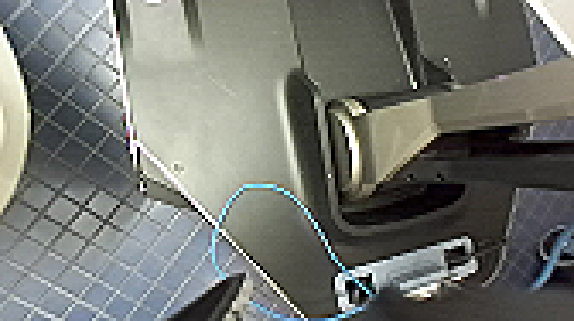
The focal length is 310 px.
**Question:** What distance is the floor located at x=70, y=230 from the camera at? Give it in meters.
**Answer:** The z-distance from the camera to the floor located at x=70, y=230 is 0.631 m.

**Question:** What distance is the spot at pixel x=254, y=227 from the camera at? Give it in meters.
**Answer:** The z-distance from the camera to the spot at pixel x=254, y=227 is 0.380 m.

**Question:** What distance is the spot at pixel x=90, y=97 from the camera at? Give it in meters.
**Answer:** The z-distance from the camera to the spot at pixel x=90, y=97 is 0.635 m.

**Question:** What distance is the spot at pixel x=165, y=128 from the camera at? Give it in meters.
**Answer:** The z-distance from the camera to the spot at pixel x=165, y=128 is 0.370 m.

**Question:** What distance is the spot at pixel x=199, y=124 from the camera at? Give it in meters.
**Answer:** The z-distance from the camera to the spot at pixel x=199, y=124 is 0.378 m.

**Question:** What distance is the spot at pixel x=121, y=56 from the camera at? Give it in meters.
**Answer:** The z-distance from the camera to the spot at pixel x=121, y=56 is 0.359 m.

